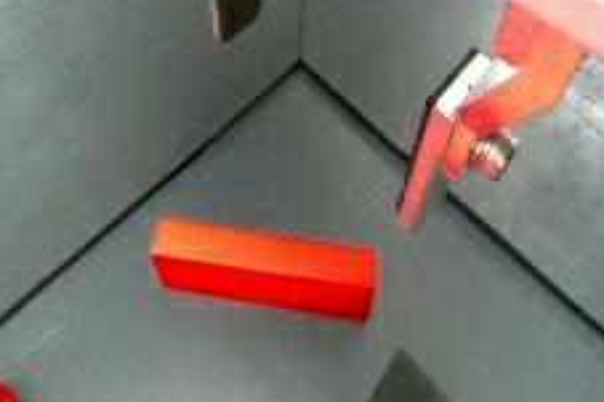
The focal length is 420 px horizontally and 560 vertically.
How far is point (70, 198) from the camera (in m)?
0.307
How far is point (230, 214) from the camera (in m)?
0.336
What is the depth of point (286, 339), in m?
0.288
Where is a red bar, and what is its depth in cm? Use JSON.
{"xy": [246, 264], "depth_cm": 27.2}
